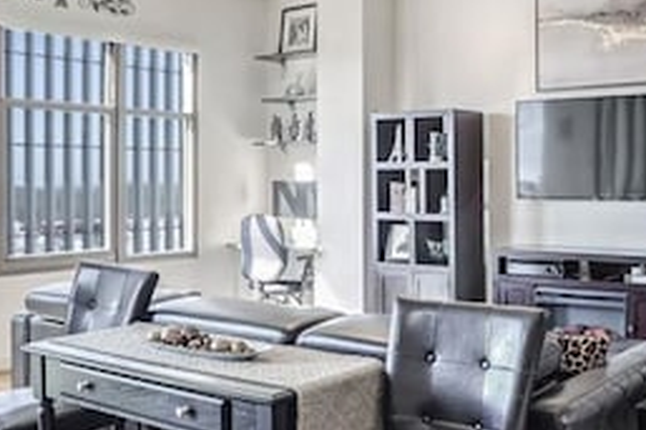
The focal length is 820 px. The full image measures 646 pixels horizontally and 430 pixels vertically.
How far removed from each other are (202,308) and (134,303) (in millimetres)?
278

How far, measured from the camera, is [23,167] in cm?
656

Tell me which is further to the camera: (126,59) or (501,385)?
(126,59)

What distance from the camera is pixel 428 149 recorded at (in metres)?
6.36

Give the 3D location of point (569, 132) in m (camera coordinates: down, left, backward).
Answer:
(-0.59, -1.77, -5.68)

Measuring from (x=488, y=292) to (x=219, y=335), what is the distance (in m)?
3.67

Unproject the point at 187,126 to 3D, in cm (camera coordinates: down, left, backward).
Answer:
(-79, 114, -757)

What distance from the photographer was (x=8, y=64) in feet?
21.2

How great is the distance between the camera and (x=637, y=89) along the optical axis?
5494 millimetres

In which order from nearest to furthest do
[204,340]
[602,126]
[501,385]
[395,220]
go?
[501,385], [204,340], [602,126], [395,220]

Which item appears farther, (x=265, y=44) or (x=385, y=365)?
(x=265, y=44)

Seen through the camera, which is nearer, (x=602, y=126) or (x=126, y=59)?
(x=602, y=126)

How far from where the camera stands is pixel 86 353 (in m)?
2.91

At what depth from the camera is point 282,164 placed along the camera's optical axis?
7.98m

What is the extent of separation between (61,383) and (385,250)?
389 cm

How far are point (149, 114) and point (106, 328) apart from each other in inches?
159

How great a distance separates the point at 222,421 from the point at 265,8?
6.10 meters

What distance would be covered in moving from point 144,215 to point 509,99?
10.5 ft

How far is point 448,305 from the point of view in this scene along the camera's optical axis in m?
2.45

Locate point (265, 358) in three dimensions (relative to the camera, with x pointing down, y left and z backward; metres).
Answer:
(0.45, 0.17, -2.75)

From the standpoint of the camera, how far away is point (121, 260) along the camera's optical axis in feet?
23.2

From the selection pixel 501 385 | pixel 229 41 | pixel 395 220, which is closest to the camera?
pixel 501 385

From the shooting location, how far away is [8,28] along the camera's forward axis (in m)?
6.41
